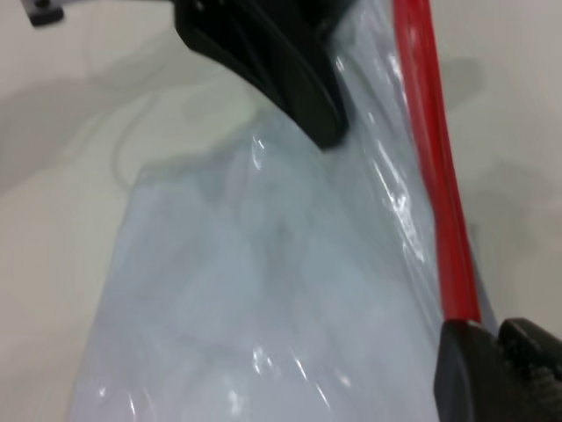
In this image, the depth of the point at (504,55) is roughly 28.4 cm.
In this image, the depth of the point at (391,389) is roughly 21.6 cm.
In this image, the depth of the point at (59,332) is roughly 27.8 cm.
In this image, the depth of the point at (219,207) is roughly 29.3 cm.
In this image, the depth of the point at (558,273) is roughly 21.1 cm.
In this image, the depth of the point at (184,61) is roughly 35.7 cm.
